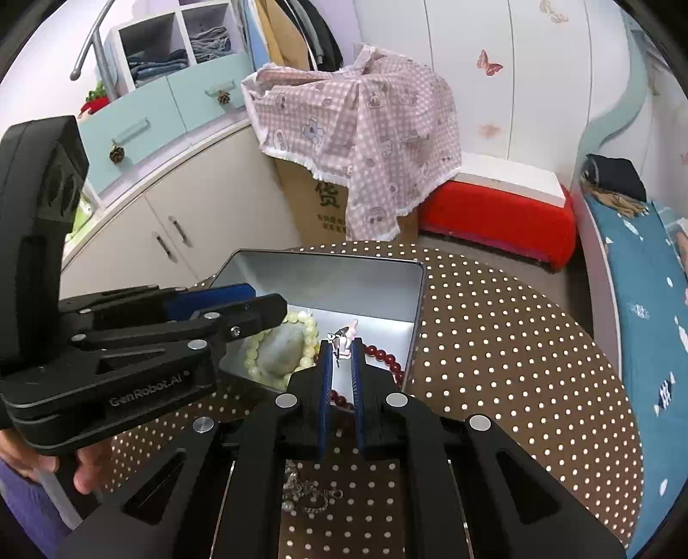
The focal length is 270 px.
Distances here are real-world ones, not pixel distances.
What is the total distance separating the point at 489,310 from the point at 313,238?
102.1cm

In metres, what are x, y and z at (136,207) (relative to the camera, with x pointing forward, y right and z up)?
(0.564, -0.566, 0.219)

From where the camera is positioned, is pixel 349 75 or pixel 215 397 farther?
pixel 349 75

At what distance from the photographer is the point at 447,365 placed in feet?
0.57

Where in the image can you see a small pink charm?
[344, 338]

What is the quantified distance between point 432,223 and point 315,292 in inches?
45.27

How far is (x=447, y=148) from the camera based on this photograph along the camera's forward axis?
96.3cm

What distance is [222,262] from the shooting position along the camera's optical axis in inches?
34.95

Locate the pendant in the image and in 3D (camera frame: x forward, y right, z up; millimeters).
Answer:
(282, 348), at (188, -41, -46)

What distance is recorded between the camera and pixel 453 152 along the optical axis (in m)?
0.98

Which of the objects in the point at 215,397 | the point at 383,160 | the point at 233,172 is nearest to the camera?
the point at 215,397

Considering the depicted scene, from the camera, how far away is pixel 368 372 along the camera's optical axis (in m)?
0.10

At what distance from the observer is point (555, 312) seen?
17.3 centimetres

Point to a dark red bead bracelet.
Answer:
[383, 357]

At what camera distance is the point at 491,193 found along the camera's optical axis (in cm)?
93.1

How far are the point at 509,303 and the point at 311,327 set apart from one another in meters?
0.17

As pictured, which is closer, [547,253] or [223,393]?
[223,393]

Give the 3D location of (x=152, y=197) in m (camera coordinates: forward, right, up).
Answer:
(0.595, -0.535, 0.254)

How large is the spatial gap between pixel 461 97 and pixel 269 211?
1071 mm

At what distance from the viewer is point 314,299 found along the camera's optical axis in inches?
8.47

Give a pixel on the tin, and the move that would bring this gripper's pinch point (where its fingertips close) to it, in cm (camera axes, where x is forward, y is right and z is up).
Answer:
(327, 280), offset (6.0, -0.9, 4.1)

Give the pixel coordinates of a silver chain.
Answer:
[310,495]

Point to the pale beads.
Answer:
[254, 357]
